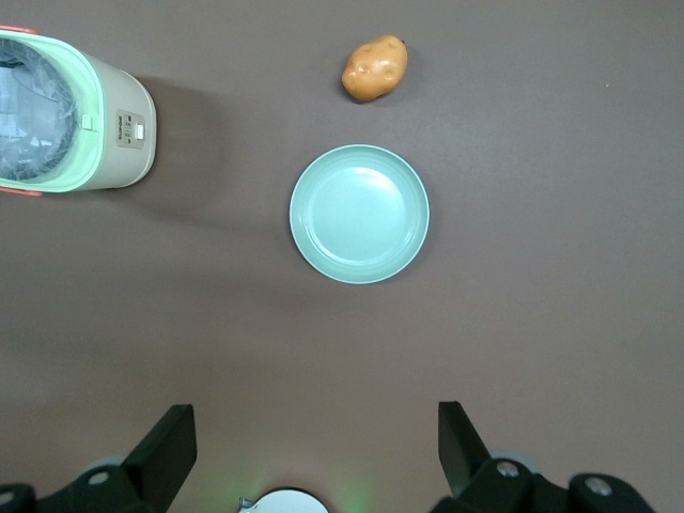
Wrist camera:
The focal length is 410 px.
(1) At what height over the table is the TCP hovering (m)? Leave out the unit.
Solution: 0.464
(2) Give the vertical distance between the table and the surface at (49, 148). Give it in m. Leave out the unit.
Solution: 0.178
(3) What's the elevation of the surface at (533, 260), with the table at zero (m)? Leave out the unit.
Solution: 0.000
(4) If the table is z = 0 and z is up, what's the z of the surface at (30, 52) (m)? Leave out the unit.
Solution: 0.180
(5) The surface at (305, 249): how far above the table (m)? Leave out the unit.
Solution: 0.017
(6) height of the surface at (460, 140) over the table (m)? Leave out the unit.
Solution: 0.000
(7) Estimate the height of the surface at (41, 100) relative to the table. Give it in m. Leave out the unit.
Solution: 0.181
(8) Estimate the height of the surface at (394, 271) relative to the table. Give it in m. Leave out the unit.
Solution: 0.024
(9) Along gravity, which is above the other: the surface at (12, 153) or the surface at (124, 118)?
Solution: surface at (12, 153)
